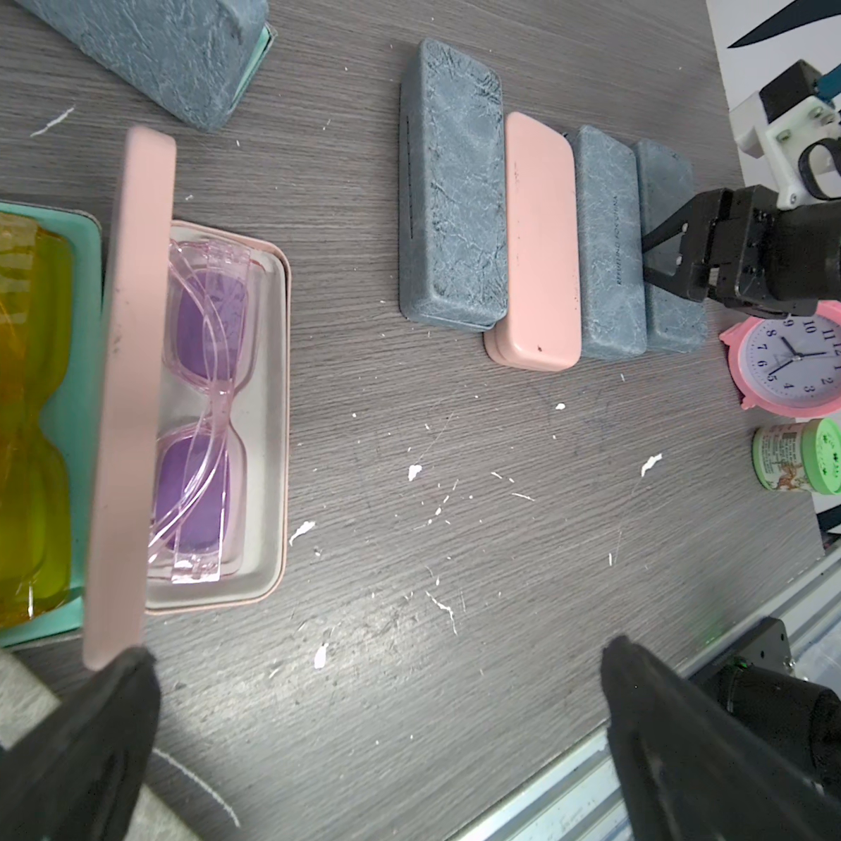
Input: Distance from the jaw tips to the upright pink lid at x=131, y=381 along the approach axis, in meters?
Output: 0.067 meters.
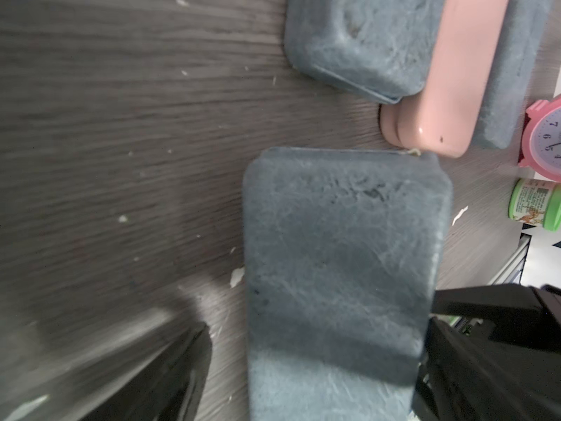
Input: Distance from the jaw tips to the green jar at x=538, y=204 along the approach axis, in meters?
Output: 0.226 meters.
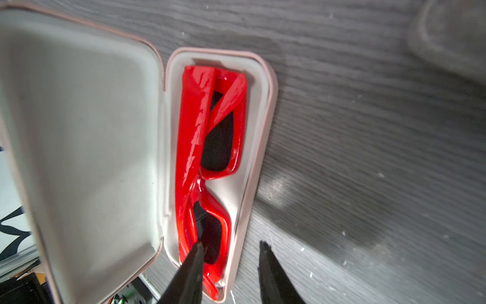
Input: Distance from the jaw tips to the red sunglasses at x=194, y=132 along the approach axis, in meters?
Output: 0.022 meters.
